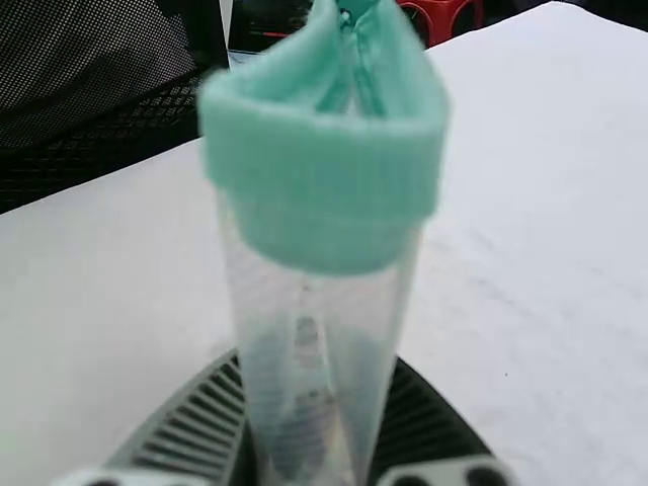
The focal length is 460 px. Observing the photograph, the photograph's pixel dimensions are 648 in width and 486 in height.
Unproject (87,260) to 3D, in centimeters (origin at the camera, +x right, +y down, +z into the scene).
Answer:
(-16.2, 1.2, 31.4)

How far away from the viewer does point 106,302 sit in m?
0.290

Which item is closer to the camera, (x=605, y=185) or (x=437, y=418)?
(x=437, y=418)

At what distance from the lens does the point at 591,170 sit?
0.347 metres

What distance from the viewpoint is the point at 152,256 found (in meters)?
0.314

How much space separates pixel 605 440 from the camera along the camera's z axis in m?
0.219

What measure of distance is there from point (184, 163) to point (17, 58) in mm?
340

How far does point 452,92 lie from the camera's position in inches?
17.24

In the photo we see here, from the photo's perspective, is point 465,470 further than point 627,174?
No

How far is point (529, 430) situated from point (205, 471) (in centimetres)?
19.6

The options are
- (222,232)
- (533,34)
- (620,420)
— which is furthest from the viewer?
(533,34)

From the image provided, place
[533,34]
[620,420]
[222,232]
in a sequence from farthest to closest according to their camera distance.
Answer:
[533,34], [222,232], [620,420]

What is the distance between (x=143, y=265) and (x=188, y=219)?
4.9cm

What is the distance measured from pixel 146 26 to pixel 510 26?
45.9 cm

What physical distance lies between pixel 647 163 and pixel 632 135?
3.6cm

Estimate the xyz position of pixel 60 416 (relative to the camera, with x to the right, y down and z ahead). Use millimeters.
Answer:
(-139, 91, 241)

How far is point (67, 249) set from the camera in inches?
12.71

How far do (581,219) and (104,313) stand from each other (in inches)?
12.59

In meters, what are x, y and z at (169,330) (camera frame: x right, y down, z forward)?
(-0.092, 0.052, 0.272)

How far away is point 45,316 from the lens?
0.285m

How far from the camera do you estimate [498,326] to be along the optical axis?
26.6 cm

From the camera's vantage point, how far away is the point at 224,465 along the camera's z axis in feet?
0.272

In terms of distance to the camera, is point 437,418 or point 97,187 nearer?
point 437,418
